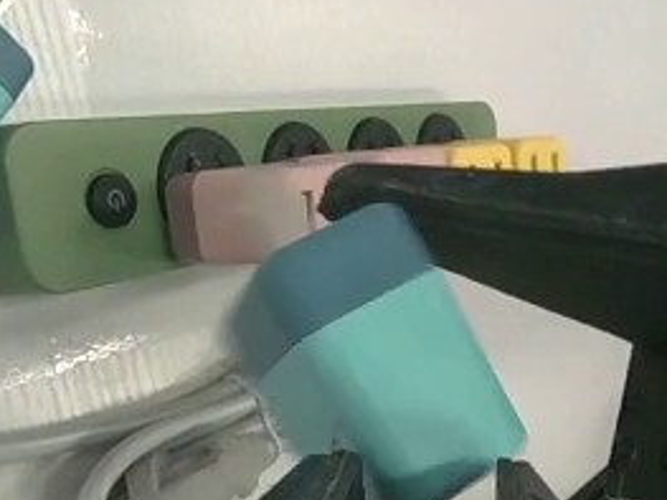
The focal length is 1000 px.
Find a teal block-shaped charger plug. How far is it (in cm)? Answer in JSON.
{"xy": [361, 354], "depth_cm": 14.7}
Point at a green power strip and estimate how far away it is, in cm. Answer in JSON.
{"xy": [74, 186], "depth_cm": 26.5}
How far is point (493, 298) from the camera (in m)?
0.51
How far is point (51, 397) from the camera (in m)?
0.29
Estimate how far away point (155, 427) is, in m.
0.30
